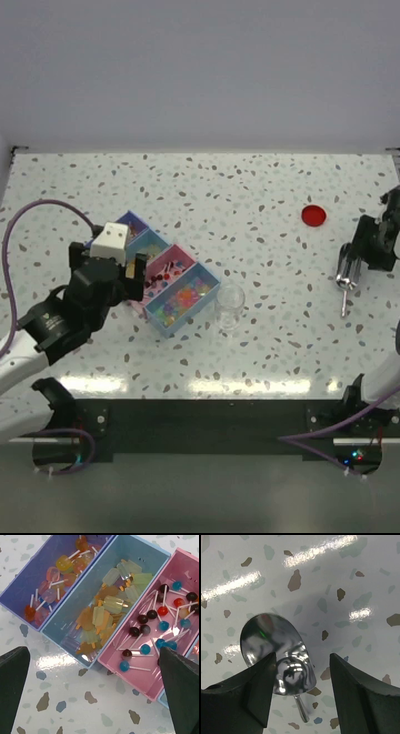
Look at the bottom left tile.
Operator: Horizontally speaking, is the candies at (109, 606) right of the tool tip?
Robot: Yes.
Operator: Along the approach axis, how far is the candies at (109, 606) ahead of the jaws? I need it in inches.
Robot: 5.6 inches.
